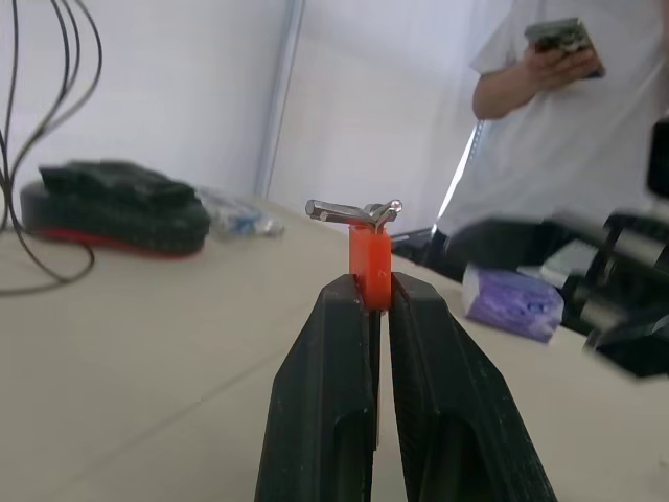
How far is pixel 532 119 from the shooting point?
84.8 cm

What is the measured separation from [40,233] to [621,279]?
559mm

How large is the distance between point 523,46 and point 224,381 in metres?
0.86

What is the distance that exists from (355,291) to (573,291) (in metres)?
0.15

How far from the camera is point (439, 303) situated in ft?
0.26

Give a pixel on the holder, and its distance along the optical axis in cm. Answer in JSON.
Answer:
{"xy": [368, 263], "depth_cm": 9.0}

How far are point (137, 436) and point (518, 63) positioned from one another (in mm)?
903

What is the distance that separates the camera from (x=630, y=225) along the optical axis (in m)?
0.17

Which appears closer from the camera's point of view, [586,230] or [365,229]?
[365,229]

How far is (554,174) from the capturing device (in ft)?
2.75

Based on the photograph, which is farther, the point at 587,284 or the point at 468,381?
the point at 587,284

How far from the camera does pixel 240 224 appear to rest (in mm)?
644

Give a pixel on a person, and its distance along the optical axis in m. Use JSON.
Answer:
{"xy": [533, 105], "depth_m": 0.844}

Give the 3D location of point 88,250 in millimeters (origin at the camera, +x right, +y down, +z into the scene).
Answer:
(-293, 0, 483)

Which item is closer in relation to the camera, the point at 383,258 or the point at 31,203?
the point at 383,258

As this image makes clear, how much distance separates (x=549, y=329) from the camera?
0.59m

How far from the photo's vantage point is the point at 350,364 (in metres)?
0.06

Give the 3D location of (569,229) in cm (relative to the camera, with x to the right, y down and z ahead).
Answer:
(10.6, -1.0, 18.5)

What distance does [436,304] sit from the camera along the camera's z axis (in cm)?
7.8
